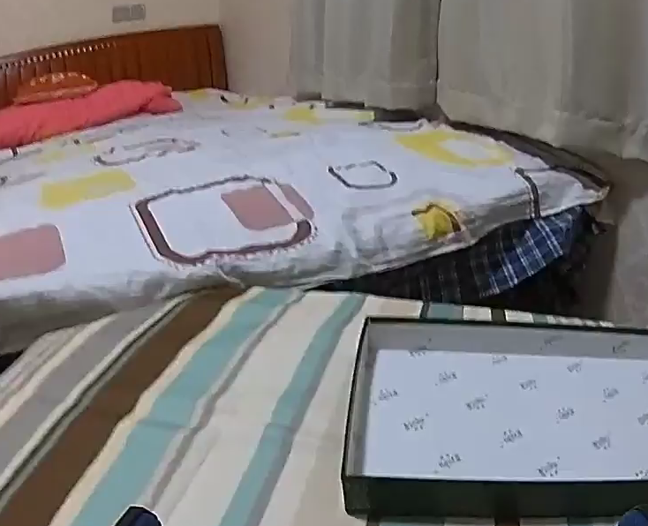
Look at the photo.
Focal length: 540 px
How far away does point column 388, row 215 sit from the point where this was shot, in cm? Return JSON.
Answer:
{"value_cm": 88.4}
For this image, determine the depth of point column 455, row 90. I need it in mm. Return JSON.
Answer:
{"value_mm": 1342}
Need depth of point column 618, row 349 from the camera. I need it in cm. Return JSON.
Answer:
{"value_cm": 47.1}
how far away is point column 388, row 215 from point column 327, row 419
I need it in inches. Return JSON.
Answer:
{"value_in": 20.5}
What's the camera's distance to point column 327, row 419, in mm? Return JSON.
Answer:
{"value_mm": 415}
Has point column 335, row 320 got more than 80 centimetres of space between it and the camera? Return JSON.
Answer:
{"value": false}
